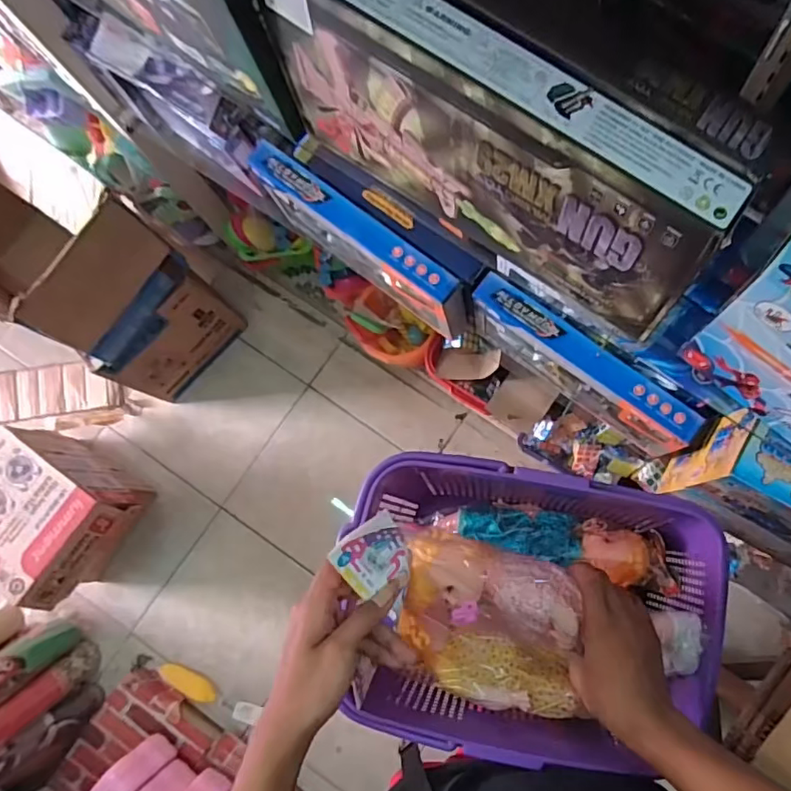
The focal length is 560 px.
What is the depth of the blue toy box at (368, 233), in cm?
84.0
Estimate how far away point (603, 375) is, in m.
0.792
